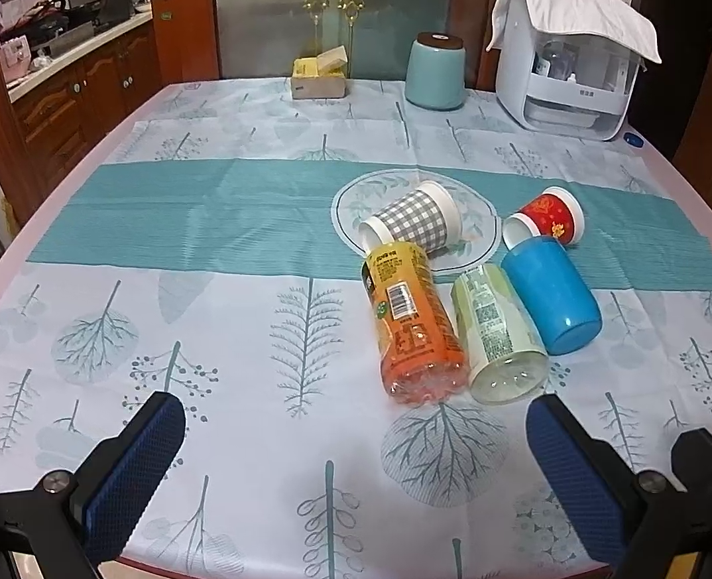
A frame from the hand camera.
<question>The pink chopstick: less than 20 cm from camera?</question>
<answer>I don't see a pink chopstick.</answer>
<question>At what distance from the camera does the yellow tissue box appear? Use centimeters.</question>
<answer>74.9 cm from the camera.</answer>
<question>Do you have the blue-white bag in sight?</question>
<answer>no</answer>
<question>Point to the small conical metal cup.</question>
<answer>This image doesn't seem to have a small conical metal cup in it.</answer>
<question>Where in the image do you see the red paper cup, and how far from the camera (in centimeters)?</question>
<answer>(x=548, y=218), 43.4 cm</answer>
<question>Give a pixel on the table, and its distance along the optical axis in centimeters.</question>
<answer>(x=209, y=316), 39.5 cm</answer>
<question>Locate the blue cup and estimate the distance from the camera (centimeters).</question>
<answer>(x=551, y=294), 35.8 cm</answer>
